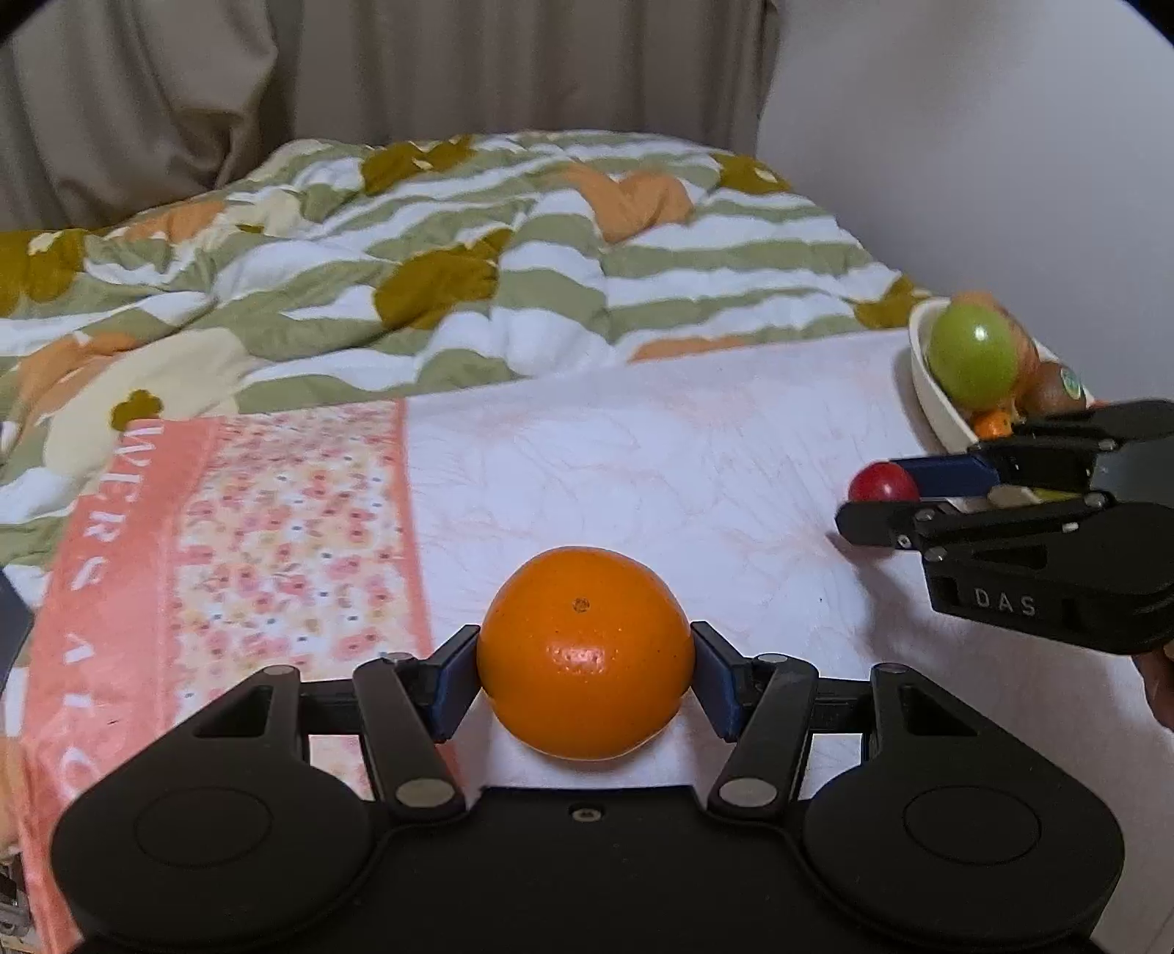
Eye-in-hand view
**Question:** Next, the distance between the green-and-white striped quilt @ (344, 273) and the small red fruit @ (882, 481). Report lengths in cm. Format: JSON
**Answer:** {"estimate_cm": 63.8}

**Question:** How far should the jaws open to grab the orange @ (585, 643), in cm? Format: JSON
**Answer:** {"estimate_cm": 5.2}

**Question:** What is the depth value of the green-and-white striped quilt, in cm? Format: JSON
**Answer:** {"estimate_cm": 58.8}

